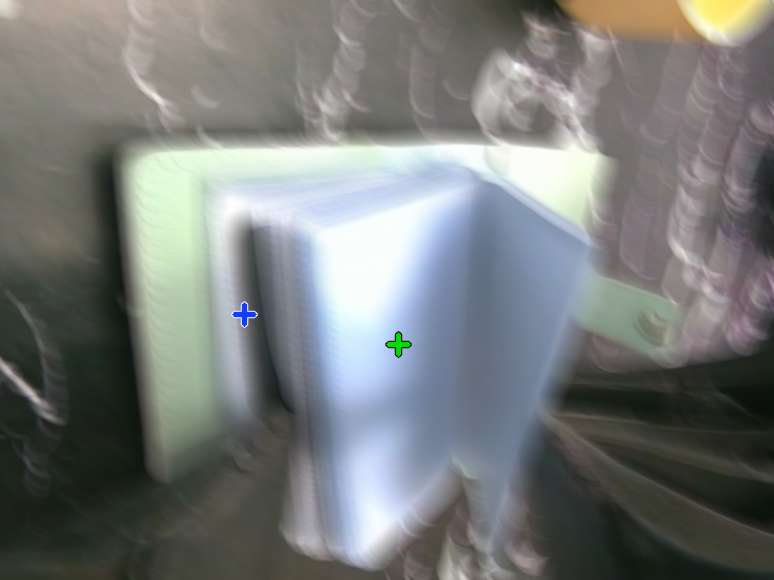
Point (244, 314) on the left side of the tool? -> yep
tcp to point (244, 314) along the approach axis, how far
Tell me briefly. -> The approach-axis offset between the TCP and point (244, 314) is 0.8 cm.
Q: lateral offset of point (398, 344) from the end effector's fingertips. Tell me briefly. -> To be in line with point (398, 344), the fingertips should slide 0.3 cm to the left.
